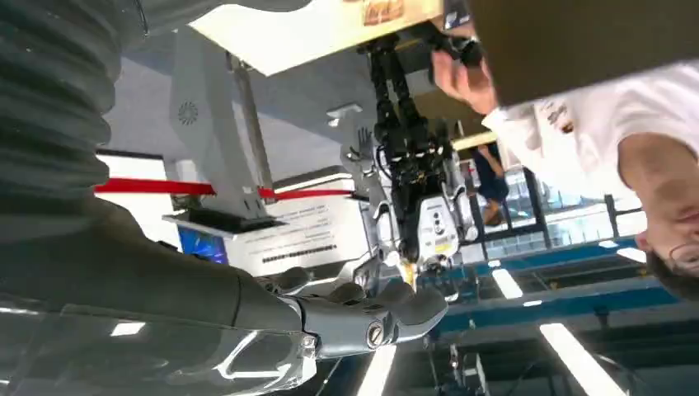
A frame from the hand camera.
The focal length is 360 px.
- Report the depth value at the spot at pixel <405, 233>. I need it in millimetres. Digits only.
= 2200
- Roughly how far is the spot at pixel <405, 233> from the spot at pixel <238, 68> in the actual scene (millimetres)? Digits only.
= 1407
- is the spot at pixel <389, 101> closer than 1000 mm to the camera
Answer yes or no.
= No
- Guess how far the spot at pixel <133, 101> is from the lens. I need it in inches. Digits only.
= 95.1
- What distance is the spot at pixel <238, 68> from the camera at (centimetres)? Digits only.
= 209.8
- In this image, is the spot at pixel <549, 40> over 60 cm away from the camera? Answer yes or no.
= No
